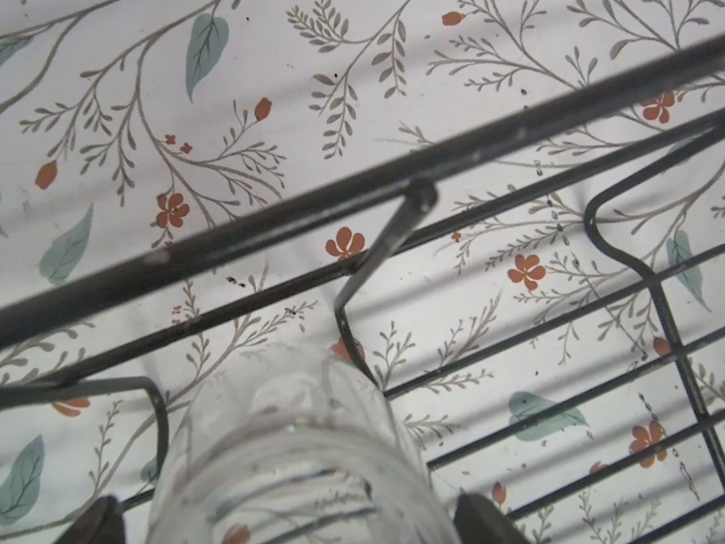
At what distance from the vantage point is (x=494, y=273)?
7.71 inches

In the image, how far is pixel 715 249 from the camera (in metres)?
0.22

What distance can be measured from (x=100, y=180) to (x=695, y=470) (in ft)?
0.86

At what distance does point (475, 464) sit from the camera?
0.19m

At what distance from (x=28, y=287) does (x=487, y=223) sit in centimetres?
18.2

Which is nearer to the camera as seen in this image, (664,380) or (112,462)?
(112,462)

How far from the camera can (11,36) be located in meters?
0.16

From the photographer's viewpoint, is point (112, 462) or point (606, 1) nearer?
point (112, 462)

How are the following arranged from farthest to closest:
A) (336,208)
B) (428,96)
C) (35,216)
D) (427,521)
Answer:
(428,96), (35,216), (427,521), (336,208)

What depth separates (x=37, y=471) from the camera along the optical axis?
0.15m

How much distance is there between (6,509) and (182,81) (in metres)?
0.17

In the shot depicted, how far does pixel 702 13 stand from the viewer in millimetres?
222

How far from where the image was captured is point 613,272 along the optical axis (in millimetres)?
207

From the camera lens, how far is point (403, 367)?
0.610 ft

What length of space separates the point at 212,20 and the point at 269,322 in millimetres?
117

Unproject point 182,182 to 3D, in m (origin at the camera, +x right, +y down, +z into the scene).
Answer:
(-0.072, -0.033, 0.171)

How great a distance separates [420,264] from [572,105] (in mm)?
120

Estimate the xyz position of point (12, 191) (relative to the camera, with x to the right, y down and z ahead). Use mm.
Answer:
(-135, -29, 157)

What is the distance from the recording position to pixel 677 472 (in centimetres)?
20.7

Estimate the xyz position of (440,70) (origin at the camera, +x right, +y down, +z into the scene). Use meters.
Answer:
(0.031, -0.079, 0.196)

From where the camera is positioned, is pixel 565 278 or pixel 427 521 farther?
pixel 565 278

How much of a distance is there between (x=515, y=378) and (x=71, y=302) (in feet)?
0.57

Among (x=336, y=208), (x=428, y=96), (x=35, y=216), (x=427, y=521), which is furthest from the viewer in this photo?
(x=428, y=96)
